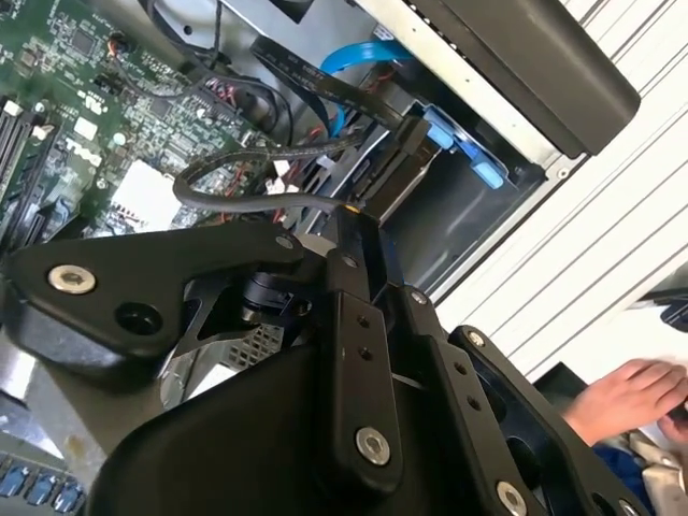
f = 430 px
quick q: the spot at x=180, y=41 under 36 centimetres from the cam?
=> yes
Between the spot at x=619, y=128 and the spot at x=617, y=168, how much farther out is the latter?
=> In this image, the spot at x=617, y=168 is behind the spot at x=619, y=128 by roughly 18.2 centimetres.
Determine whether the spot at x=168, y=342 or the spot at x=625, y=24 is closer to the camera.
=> Of the spot at x=168, y=342 and the spot at x=625, y=24, the shallower in depth is the spot at x=168, y=342.
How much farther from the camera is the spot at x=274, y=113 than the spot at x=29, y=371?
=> Compared with the spot at x=29, y=371, the spot at x=274, y=113 is farther from the lens by 24.6 centimetres.
